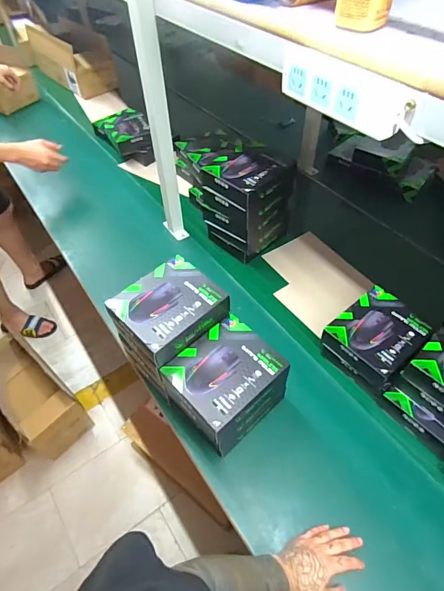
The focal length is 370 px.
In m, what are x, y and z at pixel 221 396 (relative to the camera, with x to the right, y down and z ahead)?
(0.000, 0.174, 0.641)

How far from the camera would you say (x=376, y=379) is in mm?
742

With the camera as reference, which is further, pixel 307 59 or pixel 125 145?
pixel 125 145

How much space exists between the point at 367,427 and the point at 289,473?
0.186m

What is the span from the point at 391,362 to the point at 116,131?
1167mm

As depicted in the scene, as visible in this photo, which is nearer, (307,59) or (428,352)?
(307,59)

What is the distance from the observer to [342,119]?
17.59 inches

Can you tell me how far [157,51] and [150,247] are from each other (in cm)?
51.9

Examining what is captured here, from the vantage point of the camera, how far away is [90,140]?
4.753 feet

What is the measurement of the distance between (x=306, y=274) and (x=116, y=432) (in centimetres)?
98.8

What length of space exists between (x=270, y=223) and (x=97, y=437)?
1065mm

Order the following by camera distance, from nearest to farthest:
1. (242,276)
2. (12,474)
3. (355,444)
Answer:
(355,444)
(242,276)
(12,474)

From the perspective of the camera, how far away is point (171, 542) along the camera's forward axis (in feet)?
4.061

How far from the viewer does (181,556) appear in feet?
3.993

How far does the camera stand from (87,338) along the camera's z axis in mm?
1728

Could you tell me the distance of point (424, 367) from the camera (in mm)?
667

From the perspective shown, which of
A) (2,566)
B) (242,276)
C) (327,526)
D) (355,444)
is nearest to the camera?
(327,526)

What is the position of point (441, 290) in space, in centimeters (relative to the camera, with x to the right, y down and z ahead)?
(63.2, -1.4, 107.4)

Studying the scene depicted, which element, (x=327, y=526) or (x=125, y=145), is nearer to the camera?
(x=327, y=526)

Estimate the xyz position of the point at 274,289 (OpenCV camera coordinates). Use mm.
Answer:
(140, -16, 992)

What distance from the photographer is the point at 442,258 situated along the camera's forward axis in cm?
110.3

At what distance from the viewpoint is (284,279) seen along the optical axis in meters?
1.007

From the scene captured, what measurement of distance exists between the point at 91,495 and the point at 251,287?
987mm
